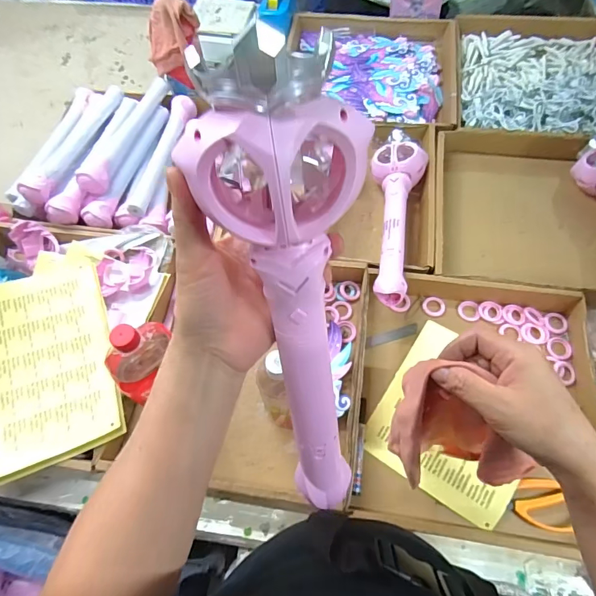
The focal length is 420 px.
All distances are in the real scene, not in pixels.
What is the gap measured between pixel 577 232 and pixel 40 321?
934 millimetres

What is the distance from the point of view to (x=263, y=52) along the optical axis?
17.5cm

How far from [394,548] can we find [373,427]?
278mm

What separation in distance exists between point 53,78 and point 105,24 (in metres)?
0.223

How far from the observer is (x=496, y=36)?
995 millimetres

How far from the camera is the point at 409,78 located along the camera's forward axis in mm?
926

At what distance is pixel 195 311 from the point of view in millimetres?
260

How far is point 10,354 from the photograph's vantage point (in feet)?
2.115

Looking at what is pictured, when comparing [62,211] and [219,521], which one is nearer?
[219,521]

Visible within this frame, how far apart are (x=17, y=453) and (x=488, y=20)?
4.196 ft

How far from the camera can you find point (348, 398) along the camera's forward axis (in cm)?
63.3

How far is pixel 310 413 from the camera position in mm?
325

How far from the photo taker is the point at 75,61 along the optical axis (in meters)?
1.063

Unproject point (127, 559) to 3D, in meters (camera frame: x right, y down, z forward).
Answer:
(-0.107, 0.164, 0.265)

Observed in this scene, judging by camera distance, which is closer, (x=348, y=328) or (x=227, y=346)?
(x=227, y=346)

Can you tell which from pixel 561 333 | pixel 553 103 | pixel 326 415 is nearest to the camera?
pixel 326 415

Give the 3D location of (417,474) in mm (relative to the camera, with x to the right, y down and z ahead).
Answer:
(130, 193, 463)

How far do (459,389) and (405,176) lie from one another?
531 millimetres

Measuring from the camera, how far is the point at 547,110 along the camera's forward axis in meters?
0.839

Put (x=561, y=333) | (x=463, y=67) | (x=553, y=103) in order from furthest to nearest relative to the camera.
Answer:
(x=463, y=67), (x=553, y=103), (x=561, y=333)

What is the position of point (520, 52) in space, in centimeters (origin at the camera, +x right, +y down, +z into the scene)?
(51.4, -56.7, 97.6)

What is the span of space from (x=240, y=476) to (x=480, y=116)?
0.812 m

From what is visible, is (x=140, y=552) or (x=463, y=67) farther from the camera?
(x=463, y=67)
